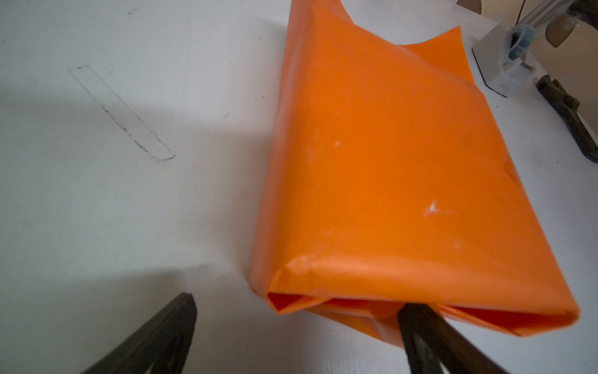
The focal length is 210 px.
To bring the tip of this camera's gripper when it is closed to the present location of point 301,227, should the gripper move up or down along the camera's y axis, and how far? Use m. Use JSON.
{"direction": "up", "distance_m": 0.036}

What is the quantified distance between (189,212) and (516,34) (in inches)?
21.38

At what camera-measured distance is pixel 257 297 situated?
0.12 meters

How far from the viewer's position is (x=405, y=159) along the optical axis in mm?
100

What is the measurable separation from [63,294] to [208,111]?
12.5 centimetres

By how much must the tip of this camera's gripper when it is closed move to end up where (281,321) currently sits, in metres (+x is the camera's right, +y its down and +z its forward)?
(-0.010, 0.023, 0.026)

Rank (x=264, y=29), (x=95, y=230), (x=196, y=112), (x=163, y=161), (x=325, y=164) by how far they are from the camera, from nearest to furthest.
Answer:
(x=325, y=164) → (x=95, y=230) → (x=163, y=161) → (x=196, y=112) → (x=264, y=29)

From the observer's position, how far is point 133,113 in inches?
5.55

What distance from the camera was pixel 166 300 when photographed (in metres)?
0.11

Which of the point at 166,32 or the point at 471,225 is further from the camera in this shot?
the point at 166,32

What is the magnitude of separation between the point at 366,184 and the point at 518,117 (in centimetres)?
43.2

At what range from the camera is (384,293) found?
79mm

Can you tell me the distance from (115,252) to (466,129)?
8.38 inches

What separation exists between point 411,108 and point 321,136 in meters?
0.07

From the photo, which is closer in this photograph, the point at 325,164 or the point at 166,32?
the point at 325,164

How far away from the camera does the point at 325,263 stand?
0.243 feet

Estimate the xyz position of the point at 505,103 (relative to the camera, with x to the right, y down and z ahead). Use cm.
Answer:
(34.4, -12.7, 34.4)

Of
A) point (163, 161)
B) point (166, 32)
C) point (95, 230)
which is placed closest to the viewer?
point (95, 230)

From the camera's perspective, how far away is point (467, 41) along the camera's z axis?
16.04 inches

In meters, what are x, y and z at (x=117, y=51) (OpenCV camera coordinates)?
(-0.136, -0.095, 0.156)

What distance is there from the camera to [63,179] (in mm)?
115

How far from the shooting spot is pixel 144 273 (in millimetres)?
110

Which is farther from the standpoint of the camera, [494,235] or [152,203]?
[152,203]

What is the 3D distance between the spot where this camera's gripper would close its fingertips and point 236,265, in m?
0.05

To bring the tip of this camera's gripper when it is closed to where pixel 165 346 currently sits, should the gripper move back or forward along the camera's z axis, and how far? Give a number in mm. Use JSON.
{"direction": "back", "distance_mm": 21}

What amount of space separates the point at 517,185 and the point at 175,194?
0.673 feet

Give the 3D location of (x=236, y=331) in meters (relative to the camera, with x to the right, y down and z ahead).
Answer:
(-0.033, 0.073, 0.113)
